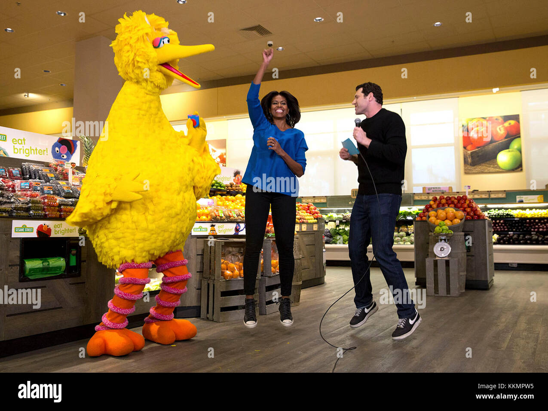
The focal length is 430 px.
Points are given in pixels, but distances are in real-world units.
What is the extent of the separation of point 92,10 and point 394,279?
256 inches

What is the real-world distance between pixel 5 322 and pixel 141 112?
139cm

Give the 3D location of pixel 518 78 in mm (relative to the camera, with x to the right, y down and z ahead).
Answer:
(4388, -2282, 7777)

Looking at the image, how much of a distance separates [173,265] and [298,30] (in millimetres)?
6202

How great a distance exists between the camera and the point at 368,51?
28.3ft

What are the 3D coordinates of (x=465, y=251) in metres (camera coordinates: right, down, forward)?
(2.26, 0.54, 5.10)

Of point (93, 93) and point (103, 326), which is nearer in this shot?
point (103, 326)

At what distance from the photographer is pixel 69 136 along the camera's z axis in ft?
35.0

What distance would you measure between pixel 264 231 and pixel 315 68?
7.28 m

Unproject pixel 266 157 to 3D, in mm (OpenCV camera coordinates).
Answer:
(-50, -328, 2967)

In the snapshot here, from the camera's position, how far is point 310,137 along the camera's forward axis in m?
9.98

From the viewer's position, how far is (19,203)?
2.57 m

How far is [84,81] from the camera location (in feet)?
25.2

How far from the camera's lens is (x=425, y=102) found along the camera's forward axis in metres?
8.92

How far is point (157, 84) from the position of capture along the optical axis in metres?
2.45

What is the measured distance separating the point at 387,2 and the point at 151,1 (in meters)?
3.65

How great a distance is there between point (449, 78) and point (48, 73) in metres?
8.46

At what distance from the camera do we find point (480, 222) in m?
5.23

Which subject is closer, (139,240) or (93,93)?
(139,240)

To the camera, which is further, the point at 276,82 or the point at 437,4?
the point at 276,82

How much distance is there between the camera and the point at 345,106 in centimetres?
924
